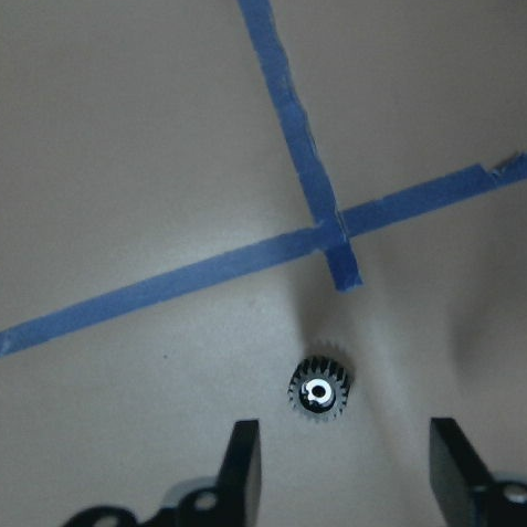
Relative to the hand, does the blue tape at (261, 32) fall on the left or right?
Options: right | left

left

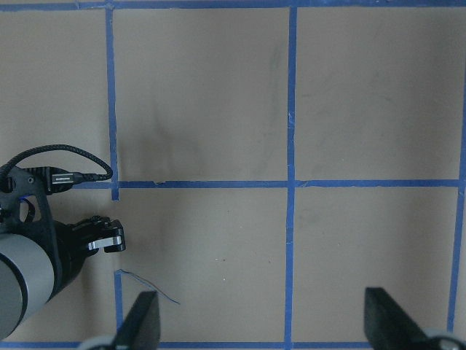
Relative to the hand, does the blue tape at (109, 12) fall on the left or right?
Options: right | left

left

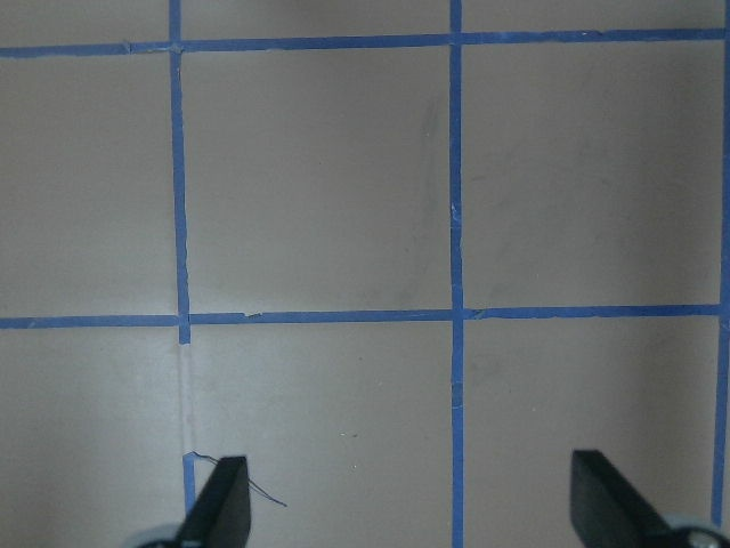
Relative to the hand, does the blue tape at (655, 311) fall on the left or right?
Options: left | right

right

